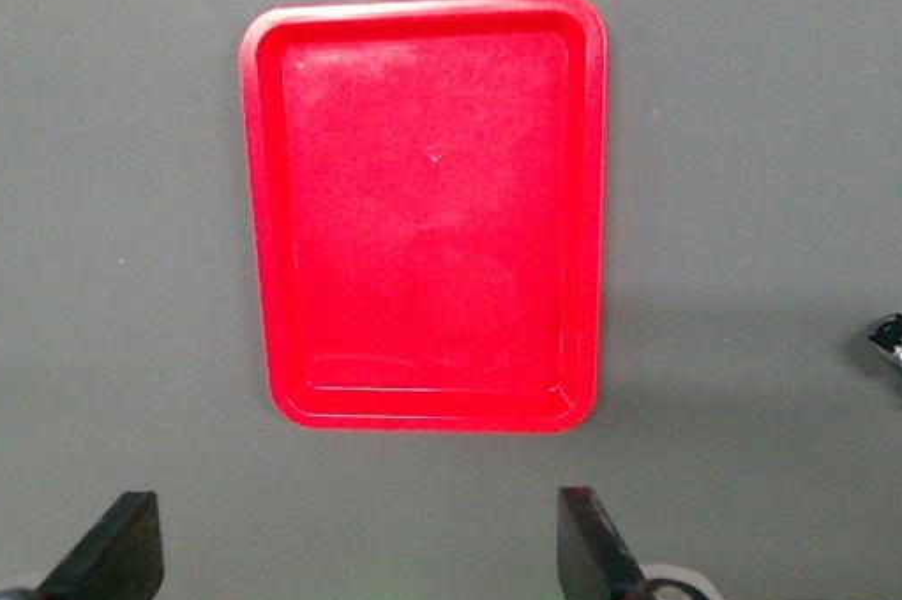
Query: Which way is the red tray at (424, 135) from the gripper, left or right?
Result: right
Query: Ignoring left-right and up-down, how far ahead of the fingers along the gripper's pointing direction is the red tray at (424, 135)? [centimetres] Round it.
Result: 38
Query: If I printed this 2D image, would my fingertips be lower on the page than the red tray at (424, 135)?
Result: yes
